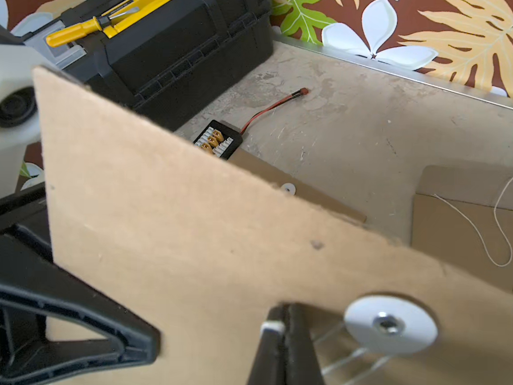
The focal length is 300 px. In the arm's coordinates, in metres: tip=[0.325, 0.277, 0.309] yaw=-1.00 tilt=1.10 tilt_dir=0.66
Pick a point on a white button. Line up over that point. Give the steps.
White button: pixel (391, 324)
Where the gripper would land: (328, 370)
Gap right in the picture: about 0.031 m
Gap up in the picture: about -0.001 m
Picture right, in the arm's axes = (cos(yaw), sin(yaw)) = (cos(-1.00), sin(-1.00)) = (0.540, -0.841)
Picture up, in the arm's axes = (-sin(yaw), cos(yaw)) = (0.841, 0.540)
Move = gap right * picture right + gap up * picture up = 0.031 * (0.540, -0.841) + (-0.001) * (0.841, 0.540) = (0.016, -0.027) m
Goal = tip + move = (0.325, 0.277) + (0.016, -0.027) = (0.341, 0.250) m
Length of the move = sqrt(0.016^2 + (-0.027)^2) = 0.031 m
Lined up before the move (within 0.02 m)? 0.031 >= 0.02, so no
